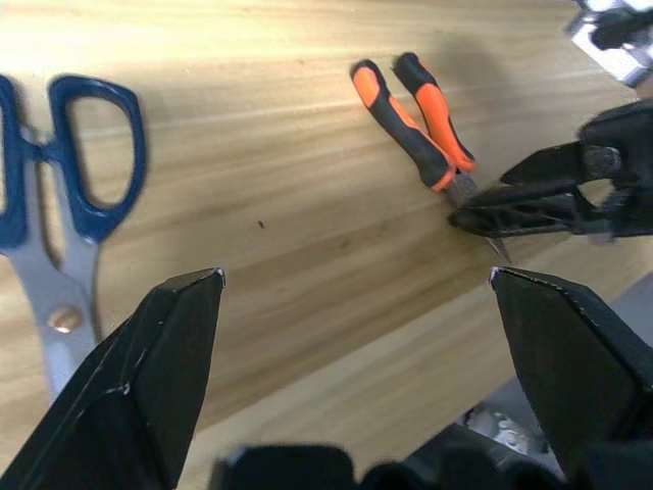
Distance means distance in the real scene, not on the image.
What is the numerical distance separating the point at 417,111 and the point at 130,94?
0.175 meters

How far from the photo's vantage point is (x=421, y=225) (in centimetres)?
23.5

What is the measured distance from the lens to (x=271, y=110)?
0.220m

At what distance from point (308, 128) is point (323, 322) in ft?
0.357

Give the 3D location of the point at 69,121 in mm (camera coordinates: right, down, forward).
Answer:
(-112, -55, 173)

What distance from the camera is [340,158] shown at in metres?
0.228

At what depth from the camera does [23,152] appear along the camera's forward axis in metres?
0.159

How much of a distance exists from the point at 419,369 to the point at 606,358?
0.470ft

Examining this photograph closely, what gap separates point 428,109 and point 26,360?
0.247 metres

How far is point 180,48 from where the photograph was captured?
21.0cm

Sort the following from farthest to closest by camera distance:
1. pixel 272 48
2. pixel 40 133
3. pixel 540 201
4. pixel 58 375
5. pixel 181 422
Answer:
pixel 272 48 > pixel 540 201 > pixel 40 133 > pixel 58 375 > pixel 181 422

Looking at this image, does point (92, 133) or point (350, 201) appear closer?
point (92, 133)

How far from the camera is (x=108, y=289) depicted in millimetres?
157

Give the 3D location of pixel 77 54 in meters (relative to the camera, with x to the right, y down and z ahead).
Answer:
(-0.116, -0.090, 0.185)

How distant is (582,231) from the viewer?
198mm

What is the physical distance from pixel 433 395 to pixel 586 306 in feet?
0.465

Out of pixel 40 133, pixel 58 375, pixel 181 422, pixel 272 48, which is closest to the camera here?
pixel 181 422

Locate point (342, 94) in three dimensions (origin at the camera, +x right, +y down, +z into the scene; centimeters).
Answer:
(1.0, -9.4, 24.6)

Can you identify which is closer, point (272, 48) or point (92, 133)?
point (92, 133)

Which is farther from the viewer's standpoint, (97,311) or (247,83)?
(247,83)

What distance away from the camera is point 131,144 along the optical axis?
181 mm

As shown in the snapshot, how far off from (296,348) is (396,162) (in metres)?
0.129

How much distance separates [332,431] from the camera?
17.4 cm
